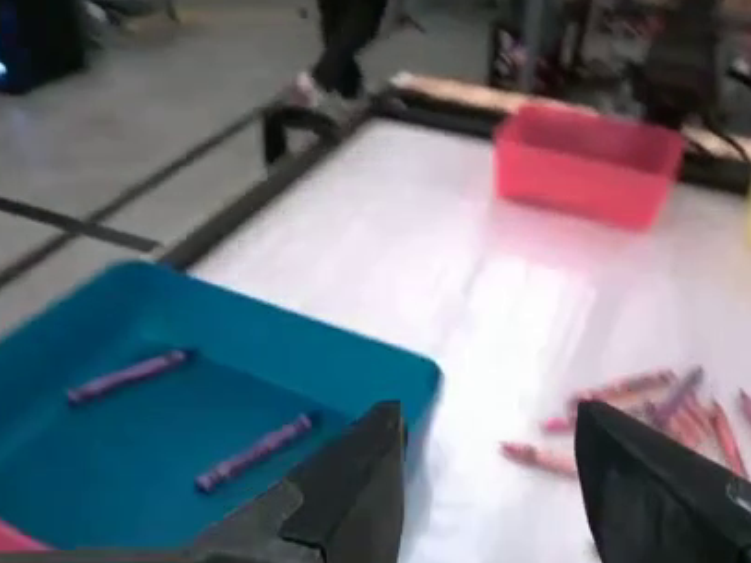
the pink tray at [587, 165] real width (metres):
0.192
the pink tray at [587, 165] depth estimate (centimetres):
64.8
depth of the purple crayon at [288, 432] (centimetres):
39.6
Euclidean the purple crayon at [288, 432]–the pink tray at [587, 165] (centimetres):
44.0
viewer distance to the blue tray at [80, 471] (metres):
0.364
